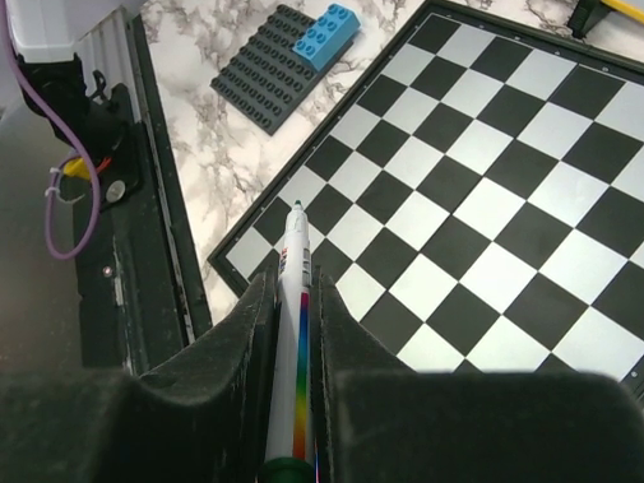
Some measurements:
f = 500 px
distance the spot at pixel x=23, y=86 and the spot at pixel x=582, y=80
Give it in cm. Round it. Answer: 53 centimeters.
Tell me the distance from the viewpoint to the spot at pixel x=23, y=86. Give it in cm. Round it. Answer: 51 centimeters.
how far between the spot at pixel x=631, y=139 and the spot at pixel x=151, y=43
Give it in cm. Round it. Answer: 62 centimeters.
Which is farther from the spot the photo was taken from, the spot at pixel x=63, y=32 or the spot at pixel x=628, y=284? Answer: The spot at pixel x=63, y=32.
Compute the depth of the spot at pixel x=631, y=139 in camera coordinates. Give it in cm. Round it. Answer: 32 centimeters.
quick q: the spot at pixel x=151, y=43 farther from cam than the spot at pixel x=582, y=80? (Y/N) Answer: Y.
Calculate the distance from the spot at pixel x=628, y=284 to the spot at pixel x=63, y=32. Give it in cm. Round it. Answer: 55 centimeters.
